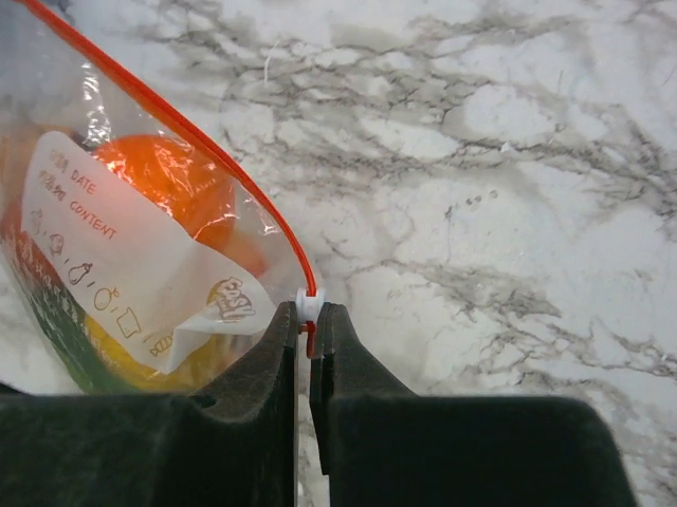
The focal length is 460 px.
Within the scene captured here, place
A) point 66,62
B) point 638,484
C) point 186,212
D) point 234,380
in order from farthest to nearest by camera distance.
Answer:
point 638,484 > point 66,62 > point 186,212 > point 234,380

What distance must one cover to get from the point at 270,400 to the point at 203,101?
13.05 inches

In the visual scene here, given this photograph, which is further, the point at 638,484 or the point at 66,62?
the point at 638,484

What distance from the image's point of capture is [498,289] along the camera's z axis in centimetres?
33.8

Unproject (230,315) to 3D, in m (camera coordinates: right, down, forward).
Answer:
(-0.041, 0.024, 0.175)

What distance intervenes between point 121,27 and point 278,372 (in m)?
0.380

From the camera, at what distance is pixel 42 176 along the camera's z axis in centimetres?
18.9

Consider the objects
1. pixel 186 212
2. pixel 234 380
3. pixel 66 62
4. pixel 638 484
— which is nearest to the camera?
pixel 234 380

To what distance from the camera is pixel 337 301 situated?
1.122ft

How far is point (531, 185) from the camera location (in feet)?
1.125

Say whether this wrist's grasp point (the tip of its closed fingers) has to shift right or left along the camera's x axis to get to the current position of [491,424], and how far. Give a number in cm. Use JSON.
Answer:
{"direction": "right", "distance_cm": 1.9}

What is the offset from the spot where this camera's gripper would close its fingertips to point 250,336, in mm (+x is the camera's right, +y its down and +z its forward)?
(-27, 13, 31)

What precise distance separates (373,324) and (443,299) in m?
0.055

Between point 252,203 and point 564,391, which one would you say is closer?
point 252,203

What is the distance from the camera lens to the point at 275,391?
3.19 inches

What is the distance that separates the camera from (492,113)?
348 mm

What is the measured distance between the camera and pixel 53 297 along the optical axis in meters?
0.187

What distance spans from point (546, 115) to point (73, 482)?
0.381 m

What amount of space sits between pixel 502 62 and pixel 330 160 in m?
0.152

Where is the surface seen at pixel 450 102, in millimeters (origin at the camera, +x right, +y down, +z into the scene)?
(85, -115, 350)

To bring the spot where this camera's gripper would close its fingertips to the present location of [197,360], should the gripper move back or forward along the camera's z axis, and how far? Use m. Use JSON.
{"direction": "forward", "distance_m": 0.029}

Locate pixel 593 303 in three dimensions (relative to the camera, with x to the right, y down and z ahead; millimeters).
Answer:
(187, 37, 335)

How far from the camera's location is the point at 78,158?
18.4 centimetres

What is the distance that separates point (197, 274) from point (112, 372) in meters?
0.055

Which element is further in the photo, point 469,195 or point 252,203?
point 469,195

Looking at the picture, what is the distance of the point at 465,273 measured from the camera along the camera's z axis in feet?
1.115

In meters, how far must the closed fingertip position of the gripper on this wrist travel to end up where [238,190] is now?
0.065
